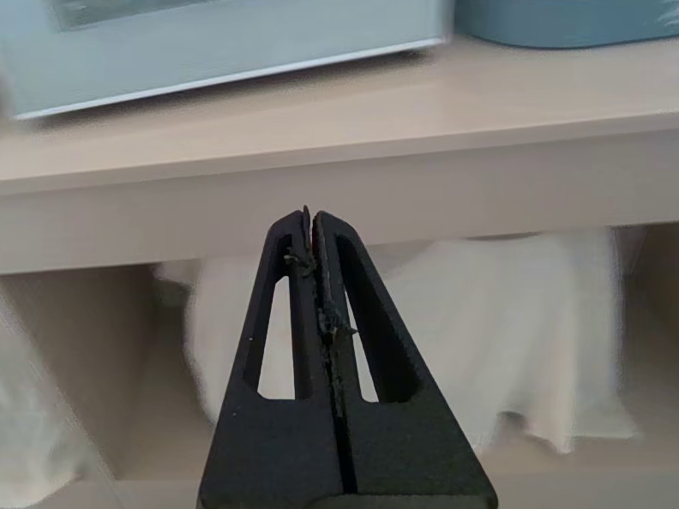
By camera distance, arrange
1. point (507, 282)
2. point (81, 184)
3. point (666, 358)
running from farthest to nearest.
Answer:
point (666, 358) > point (507, 282) > point (81, 184)

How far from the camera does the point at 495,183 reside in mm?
447

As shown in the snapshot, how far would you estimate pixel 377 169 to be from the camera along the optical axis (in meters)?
0.429

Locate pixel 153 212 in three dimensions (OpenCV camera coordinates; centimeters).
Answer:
(-15.0, -3.5, 43.4)

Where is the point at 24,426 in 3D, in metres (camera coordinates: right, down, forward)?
(-0.443, 0.242, 0.727)

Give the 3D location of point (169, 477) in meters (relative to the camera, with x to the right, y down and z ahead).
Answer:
(-0.233, 0.305, 0.732)

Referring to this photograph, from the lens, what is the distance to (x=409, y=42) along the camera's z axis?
49.2cm

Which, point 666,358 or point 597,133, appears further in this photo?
point 666,358

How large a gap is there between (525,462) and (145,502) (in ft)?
1.726

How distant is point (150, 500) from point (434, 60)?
0.678 meters

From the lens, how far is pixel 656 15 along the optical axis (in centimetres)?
49.2

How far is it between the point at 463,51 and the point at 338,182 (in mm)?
193

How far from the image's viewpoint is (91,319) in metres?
0.690

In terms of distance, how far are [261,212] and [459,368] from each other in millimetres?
369

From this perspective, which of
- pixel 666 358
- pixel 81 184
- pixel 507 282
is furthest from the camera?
pixel 666 358

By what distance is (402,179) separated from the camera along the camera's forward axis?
43.7 cm

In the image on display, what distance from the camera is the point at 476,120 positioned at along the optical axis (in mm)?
425

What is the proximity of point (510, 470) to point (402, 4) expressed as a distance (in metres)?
0.583

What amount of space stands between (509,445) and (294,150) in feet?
1.802

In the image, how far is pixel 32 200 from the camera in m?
0.419

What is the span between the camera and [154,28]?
1.436 ft

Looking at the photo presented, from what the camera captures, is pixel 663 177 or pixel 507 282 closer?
pixel 663 177
